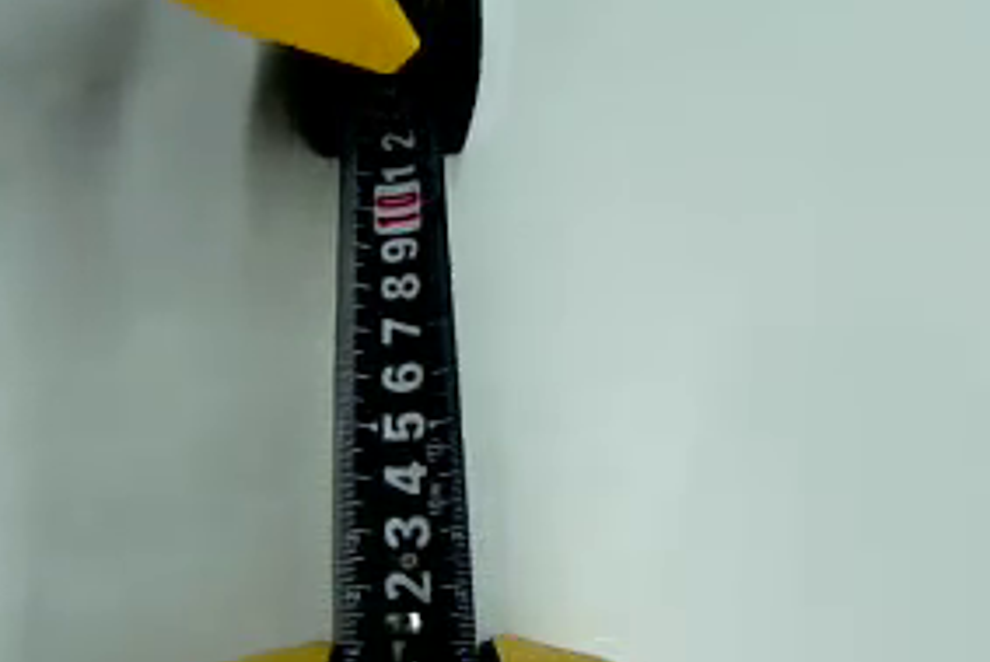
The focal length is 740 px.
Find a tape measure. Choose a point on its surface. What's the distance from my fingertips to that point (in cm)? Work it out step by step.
Where the fingertips would meet: pixel (440, 633), depth ≈ 12.5 cm
Tape measure: pixel (400, 460), depth ≈ 12.4 cm
Ahead = object depth - fingertip depth = 12.4 - 12.5 = -0.1 cm
Right of the fingertips ≈ -0.7 cm
Down from the fingertips ≈ -3.4 cm
Straight-line distance = sqrt(ahead^2 + right^2 + down^2) = sqrt((-0.1)^2 + (-0.7)^2 + (-3.4)^2) = 3.5 cm
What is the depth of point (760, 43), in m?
0.194
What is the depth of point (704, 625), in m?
0.125
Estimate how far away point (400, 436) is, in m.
0.126
